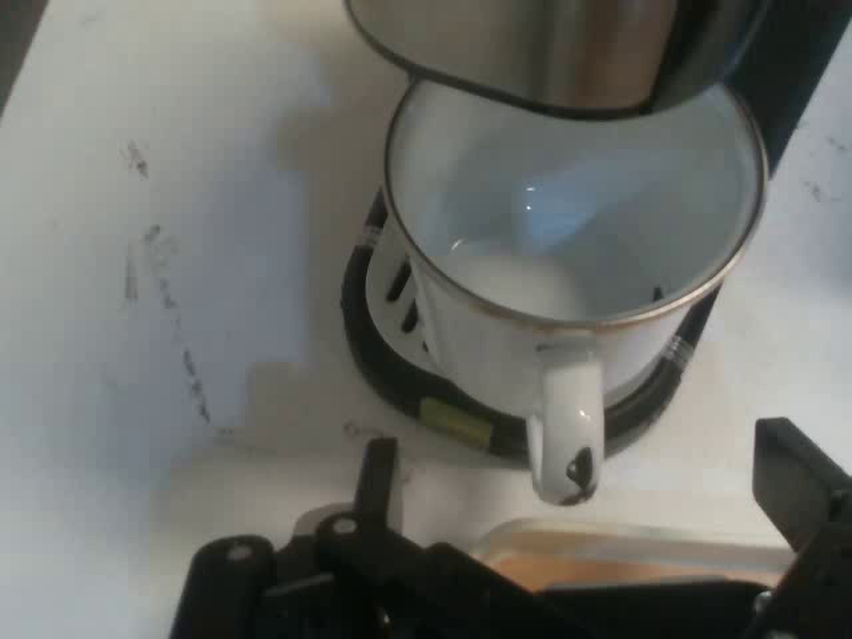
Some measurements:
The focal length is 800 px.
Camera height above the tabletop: 252 mm.
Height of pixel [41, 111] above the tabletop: 0 mm.
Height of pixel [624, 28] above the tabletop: 165 mm.
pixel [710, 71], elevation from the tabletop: 155 mm.
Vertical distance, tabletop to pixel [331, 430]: 0 mm.
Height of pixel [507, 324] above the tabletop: 87 mm.
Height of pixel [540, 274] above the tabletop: 18 mm.
